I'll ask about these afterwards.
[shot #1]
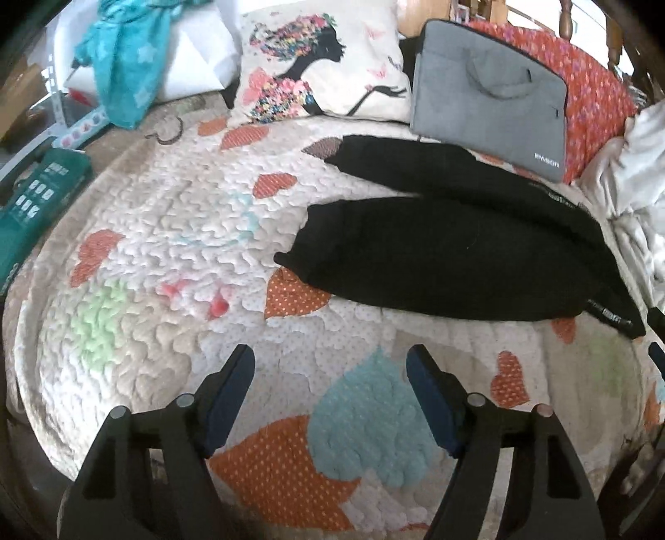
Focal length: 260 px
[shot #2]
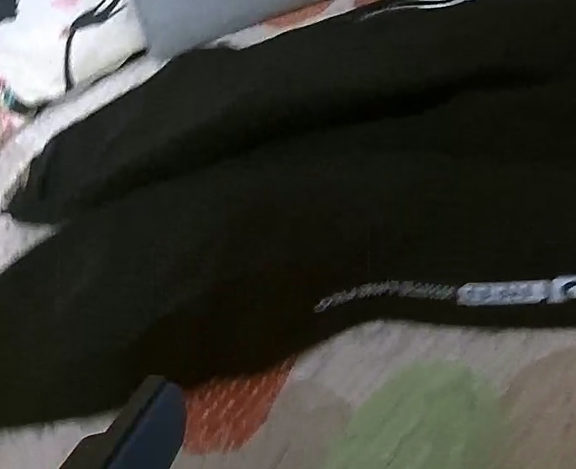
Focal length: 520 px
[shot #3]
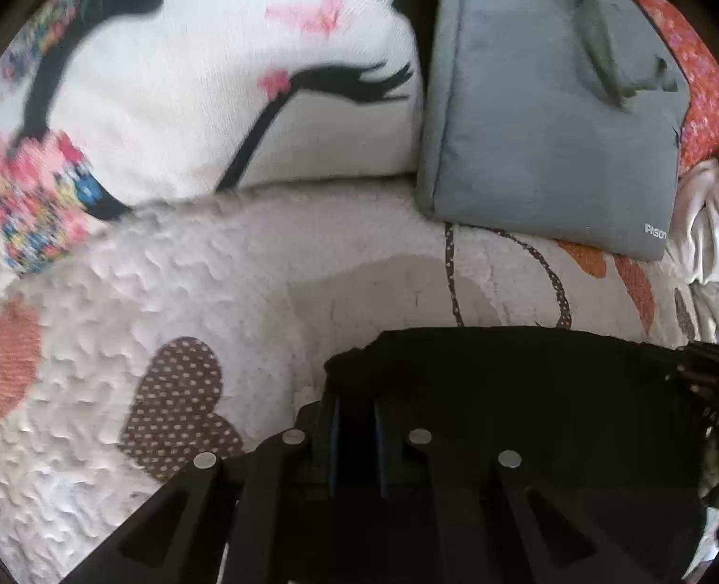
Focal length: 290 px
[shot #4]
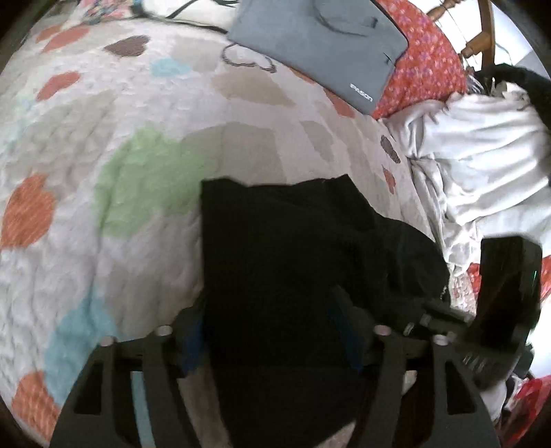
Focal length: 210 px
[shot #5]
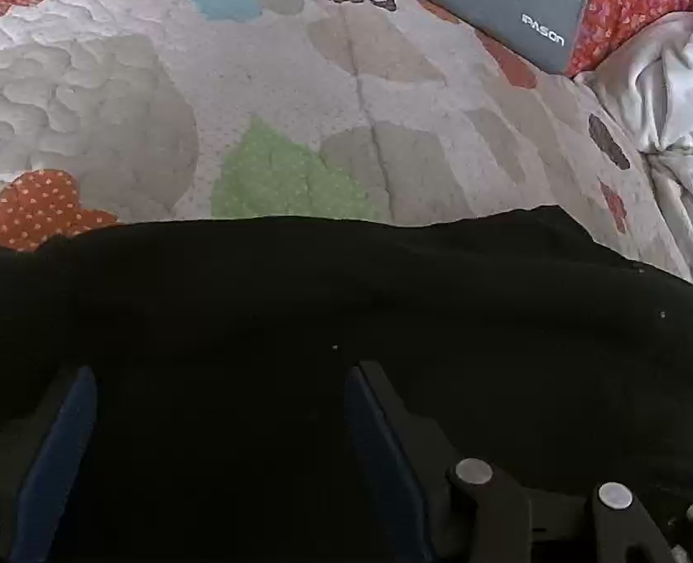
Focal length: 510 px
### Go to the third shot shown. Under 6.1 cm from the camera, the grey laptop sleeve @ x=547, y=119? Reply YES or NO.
NO

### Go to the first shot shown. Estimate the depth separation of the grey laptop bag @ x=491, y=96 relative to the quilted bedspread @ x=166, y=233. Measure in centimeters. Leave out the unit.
8.6

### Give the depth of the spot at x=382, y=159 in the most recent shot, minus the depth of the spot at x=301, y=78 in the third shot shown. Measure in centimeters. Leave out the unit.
16.0

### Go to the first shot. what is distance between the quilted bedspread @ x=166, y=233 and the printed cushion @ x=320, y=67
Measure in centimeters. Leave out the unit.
39.1

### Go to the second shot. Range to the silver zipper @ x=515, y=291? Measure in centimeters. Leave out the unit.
16.7

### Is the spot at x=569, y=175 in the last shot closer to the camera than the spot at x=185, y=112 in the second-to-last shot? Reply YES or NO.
NO

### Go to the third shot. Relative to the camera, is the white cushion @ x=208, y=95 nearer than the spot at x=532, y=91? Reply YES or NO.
YES

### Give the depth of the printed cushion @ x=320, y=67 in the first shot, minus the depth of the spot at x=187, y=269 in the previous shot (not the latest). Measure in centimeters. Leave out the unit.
23.1

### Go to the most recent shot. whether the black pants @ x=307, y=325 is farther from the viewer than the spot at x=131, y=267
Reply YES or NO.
YES

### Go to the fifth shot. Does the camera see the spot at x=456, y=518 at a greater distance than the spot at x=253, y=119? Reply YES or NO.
NO

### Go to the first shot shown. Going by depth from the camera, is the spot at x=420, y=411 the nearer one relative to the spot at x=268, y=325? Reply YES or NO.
YES

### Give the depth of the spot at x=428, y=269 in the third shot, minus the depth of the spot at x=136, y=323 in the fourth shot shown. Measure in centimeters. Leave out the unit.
7.1

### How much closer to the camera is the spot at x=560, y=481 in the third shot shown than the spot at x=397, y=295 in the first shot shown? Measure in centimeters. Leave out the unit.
9.1

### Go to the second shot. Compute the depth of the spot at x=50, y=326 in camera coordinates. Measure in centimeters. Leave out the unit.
27.3

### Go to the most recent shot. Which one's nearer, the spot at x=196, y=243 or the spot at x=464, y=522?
spot at x=464, y=522

